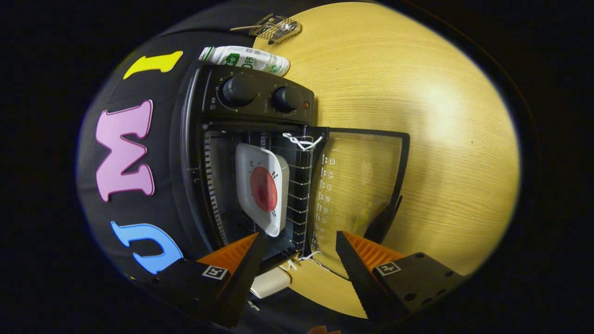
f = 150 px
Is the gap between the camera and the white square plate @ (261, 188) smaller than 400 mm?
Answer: Yes
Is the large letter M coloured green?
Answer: No, it is pink.
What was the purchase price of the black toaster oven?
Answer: The photo cannot show this.
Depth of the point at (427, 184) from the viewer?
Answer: Depth: 150 mm.
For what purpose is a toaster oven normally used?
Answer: Toasting, baking or heating food.
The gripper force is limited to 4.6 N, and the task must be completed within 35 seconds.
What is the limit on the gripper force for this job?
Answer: 4.6 N
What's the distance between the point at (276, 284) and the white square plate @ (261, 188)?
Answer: It's about 384 mm.
